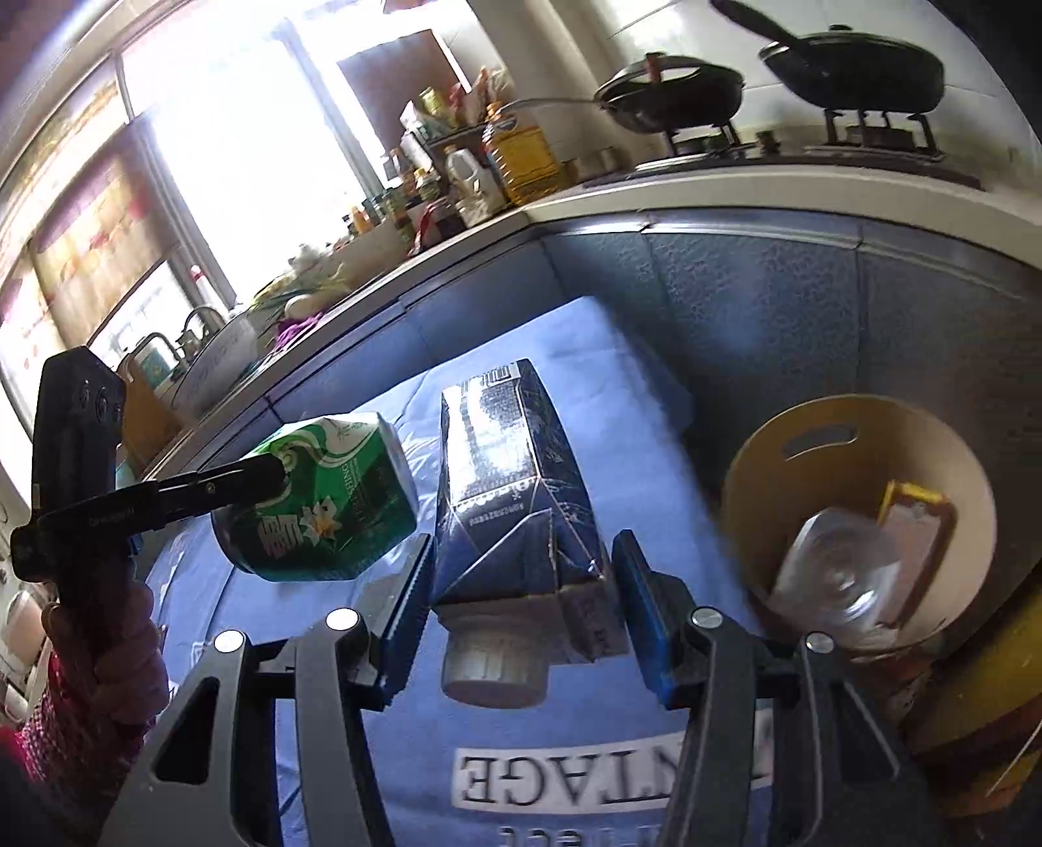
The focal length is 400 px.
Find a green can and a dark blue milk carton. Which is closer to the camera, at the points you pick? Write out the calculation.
Green can: pixel (280, 548), depth ≈ 15.6 cm
Dark blue milk carton: pixel (522, 598), depth ≈ 8.5 cm
Comparison: 8.5 < 15.6
Answer: dark blue milk carton
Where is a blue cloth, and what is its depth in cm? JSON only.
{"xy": [580, 769], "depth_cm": 14.0}
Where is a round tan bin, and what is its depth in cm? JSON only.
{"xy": [830, 451], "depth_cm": 27.8}
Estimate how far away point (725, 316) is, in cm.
55.3
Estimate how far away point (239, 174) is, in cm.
94.2
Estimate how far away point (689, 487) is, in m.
0.216
